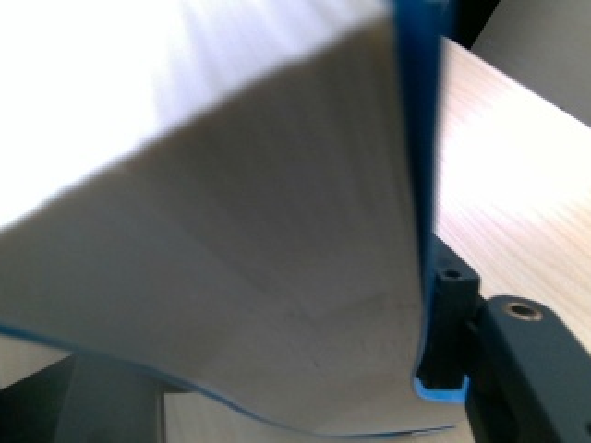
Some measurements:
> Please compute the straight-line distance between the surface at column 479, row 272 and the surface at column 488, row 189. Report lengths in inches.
Around 4.1in, point to point.
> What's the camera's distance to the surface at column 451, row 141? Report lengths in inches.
It's 16.0in away.
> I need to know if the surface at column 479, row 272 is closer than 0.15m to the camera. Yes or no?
No
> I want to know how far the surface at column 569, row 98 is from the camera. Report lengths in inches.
It's about 59.5in away.
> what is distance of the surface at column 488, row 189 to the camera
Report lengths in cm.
About 36.0cm from the camera.
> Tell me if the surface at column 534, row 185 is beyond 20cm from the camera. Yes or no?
Yes
